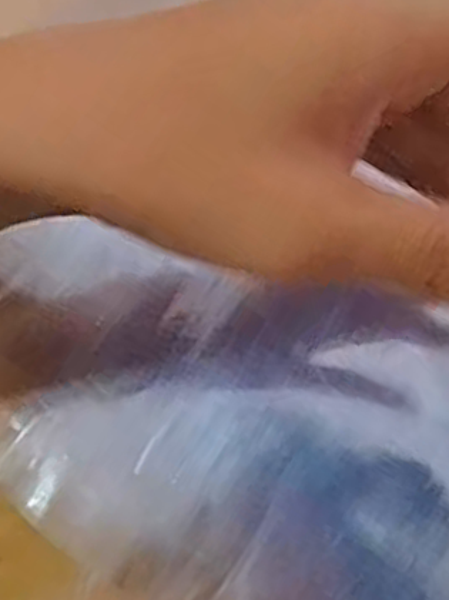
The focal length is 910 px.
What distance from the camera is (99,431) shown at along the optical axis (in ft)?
0.975

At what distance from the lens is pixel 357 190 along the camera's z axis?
0.188m

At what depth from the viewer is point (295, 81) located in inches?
7.34

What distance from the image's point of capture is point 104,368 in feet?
0.983

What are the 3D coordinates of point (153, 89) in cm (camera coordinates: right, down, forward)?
(-1.5, -4.5, 19.3)

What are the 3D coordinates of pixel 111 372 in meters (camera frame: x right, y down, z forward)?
(-0.035, 0.022, 0.299)

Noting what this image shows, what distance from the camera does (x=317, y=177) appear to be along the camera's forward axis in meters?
0.187

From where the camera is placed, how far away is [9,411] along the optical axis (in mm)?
300

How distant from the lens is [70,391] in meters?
0.300

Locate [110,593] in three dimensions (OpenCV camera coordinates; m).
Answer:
(-0.033, 0.086, 0.286)

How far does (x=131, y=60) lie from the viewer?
0.640 ft

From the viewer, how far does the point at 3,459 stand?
0.297 m
